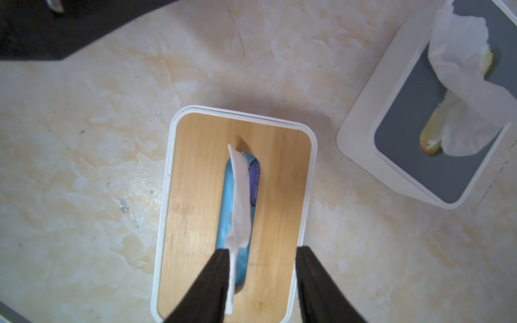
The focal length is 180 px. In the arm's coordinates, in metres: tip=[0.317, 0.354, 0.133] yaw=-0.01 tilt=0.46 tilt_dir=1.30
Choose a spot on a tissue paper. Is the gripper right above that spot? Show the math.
Tissue paper: pixel (237, 239)
Where the gripper would land: (252, 222)
Gap right in the picture ≈ -0.012 m
Gap up in the picture ≈ -0.010 m
Picture right, in the arm's axes = (cos(yaw), sin(yaw)) = (cos(-0.01), sin(-0.01)) = (1.000, -0.010)
Picture up, in the arm's axes = (-sin(yaw), cos(yaw)) = (0.010, 1.000)
Move = gap right × picture right + gap up × picture up = -0.012 × (1.000, -0.010) + (-0.010) × (0.010, 1.000) = (-0.012, -0.010) m
Target = tip + move = (0.317, 0.354) + (-0.012, -0.010) = (0.305, 0.344) m
Length of the move = √((-0.012)² + (-0.010)²) = 0.016 m
Lined up (within 0.02 m)? 0.016 < 0.02, so yes
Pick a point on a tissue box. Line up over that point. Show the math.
Tissue box: pixel (401, 95)
Where the gripper would land: (252, 222)
Gap right in the picture ≈ 0.135 m
Gap up in the picture ≈ 0.103 m
Picture right, in the arm's axes = (cos(yaw), sin(yaw)) = (cos(-0.01), sin(-0.01)) = (1.000, -0.010)
Picture up, in the arm's axes = (-sin(yaw), cos(yaw)) = (0.010, 1.000)
Move = gap right × picture right + gap up × picture up = 0.135 × (1.000, -0.010) + 0.103 × (0.010, 1.000) = (0.136, 0.102) m
Target = tip + move = (0.317, 0.354) + (0.136, 0.102) = (0.453, 0.456) m
Length of the move = √(0.136² + 0.102²) = 0.170 m
Already lined up (within 0.02 m)? 0.170 ≥ 0.02, so no
